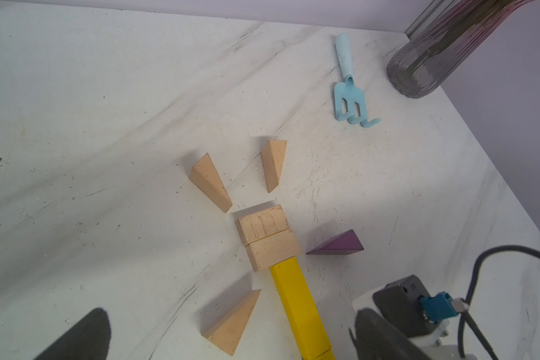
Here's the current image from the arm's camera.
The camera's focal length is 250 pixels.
Operator: Relative to my fingertips, how far to the side is the yellow stick seen at x=303, y=309?
Robot: 73 mm right.
Operator: Would the gripper still be short of the yellow stick seen at x=303, y=309 after advancing 48 mm in the direction it points? True or false?
Robot: True.
